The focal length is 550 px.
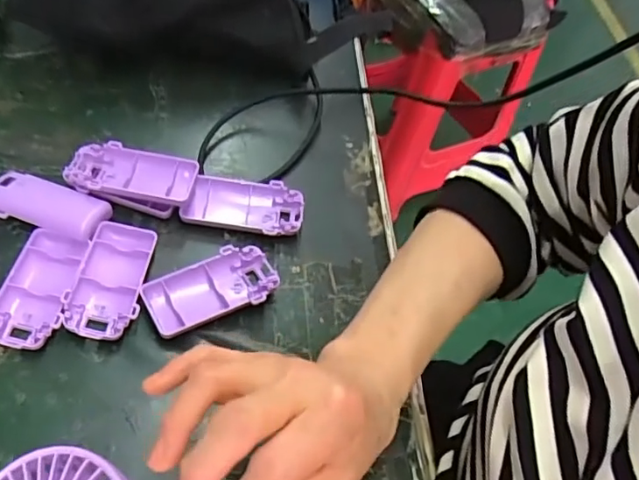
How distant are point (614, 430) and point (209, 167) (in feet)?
1.13

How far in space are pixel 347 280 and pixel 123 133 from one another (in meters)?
0.24

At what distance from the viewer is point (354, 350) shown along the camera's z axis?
299 mm

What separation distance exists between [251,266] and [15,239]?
18.3 cm

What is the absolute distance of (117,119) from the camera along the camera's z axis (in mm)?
483

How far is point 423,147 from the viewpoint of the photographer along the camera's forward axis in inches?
54.55

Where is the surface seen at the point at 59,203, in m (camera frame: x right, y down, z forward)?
(-0.198, -0.028, 0.390)

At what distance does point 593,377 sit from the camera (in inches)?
9.82

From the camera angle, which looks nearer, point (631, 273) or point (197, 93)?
point (631, 273)

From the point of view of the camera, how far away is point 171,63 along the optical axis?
0.52 m

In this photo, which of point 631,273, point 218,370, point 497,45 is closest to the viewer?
point 218,370

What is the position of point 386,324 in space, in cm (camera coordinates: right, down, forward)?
(3.5, 4.9, 31.5)

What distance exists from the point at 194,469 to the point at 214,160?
31.4 centimetres

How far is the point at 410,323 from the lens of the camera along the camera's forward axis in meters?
0.32

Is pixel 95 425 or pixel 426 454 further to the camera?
pixel 426 454

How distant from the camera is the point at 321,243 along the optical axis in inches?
17.11

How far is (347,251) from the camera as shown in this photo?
0.44m

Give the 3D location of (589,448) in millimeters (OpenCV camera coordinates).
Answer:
(107, 85, 238)

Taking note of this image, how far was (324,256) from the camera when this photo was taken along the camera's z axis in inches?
16.92

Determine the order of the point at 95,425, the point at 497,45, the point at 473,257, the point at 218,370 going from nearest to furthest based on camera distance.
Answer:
the point at 218,370 → the point at 95,425 → the point at 473,257 → the point at 497,45

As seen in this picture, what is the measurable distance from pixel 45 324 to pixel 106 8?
287 mm

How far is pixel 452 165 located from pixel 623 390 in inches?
50.02
